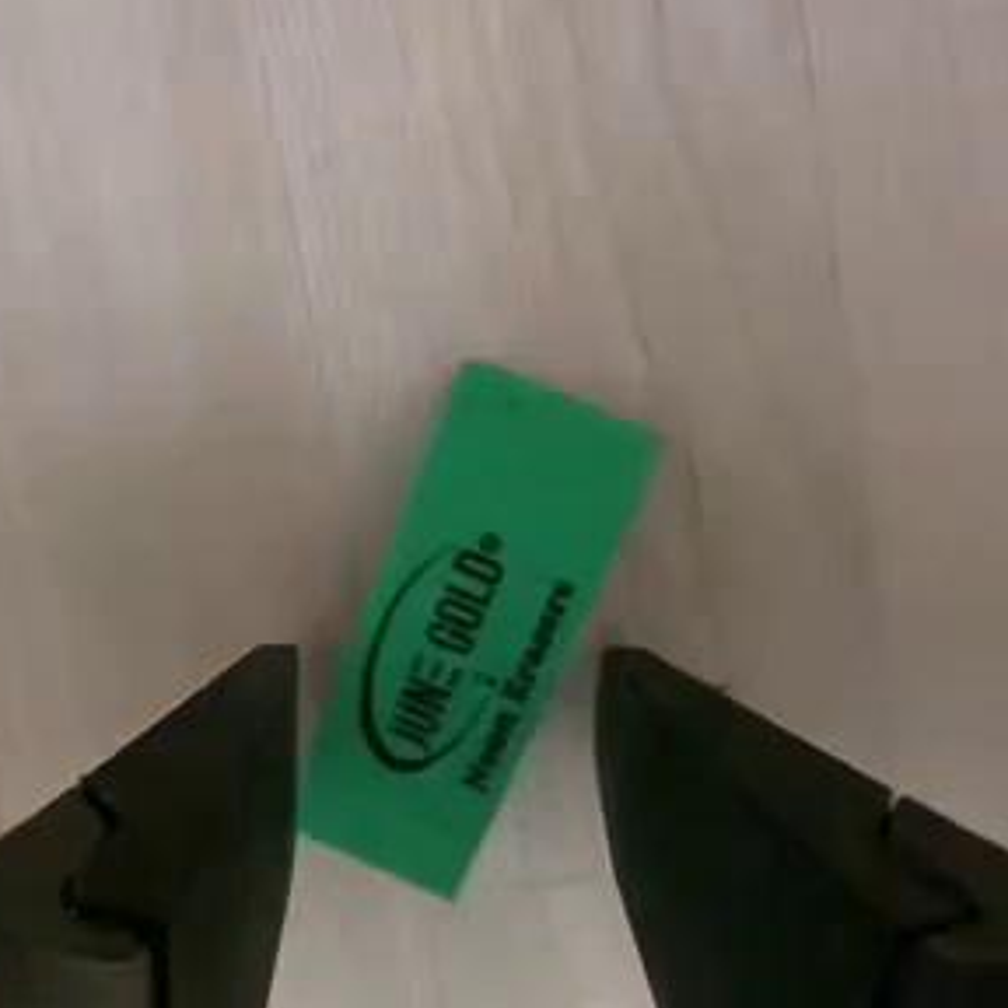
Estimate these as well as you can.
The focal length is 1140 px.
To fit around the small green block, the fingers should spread 0.7 in.
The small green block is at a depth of 3.9 in.
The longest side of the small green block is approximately 1.8 in.
